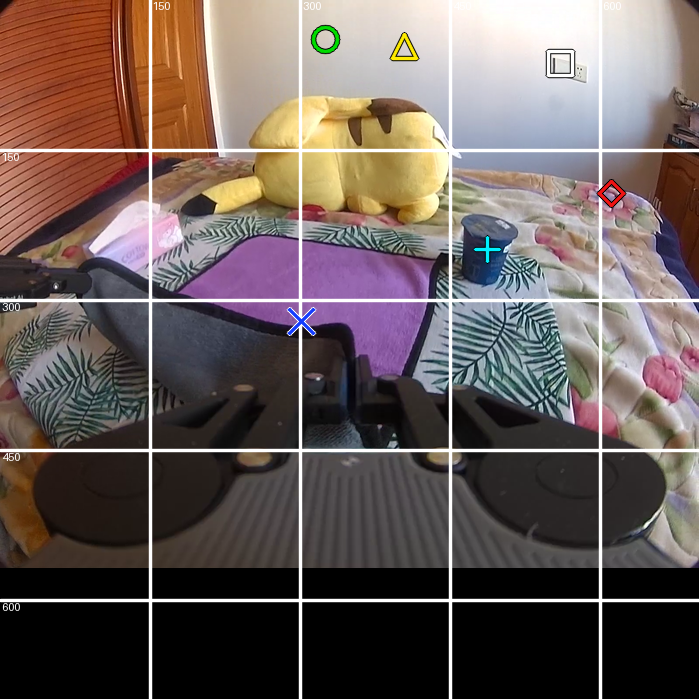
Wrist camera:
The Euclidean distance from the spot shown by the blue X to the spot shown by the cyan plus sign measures 213 mm.
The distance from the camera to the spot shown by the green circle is 1255 mm.
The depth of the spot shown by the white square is 945 mm.
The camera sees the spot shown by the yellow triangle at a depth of 1176 mm.
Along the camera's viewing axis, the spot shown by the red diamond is 608 mm out.
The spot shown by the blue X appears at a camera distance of 310 mm.
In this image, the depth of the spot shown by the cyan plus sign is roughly 333 mm.
